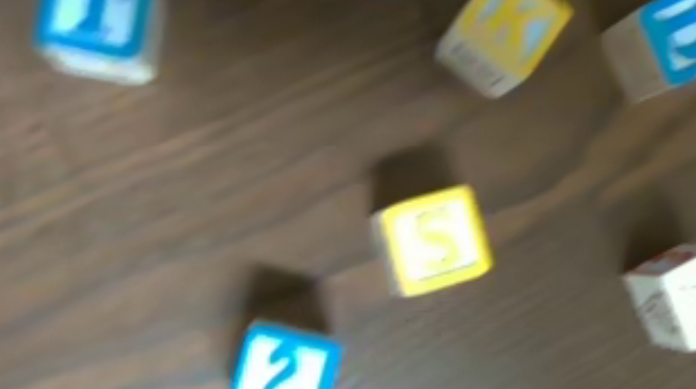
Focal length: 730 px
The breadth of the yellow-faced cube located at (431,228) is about 3.3 centimeters.
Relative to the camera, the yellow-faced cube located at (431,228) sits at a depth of 23.9 centimeters.
